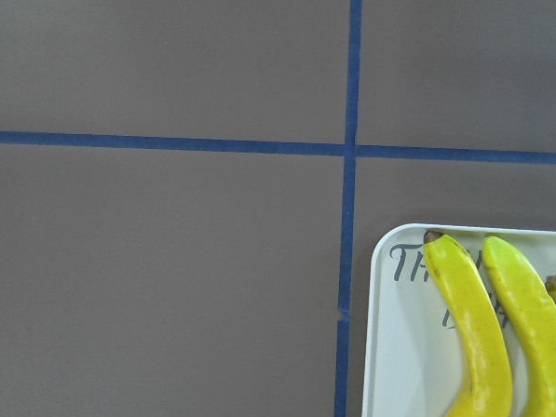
Find the depth of the spot at column 550, row 394.
around 34.4 cm
What is the distance between the camera and the spot at column 143, row 187?
around 35.4 cm
Camera-to-spot at column 260, row 411 range?
around 35.6 cm
Tell me the distance from the viewpoint to the spot at column 518, row 35.
around 36.7 cm
what is distance between the spot at column 518, row 35 and the spot at column 464, row 60
around 5.1 cm
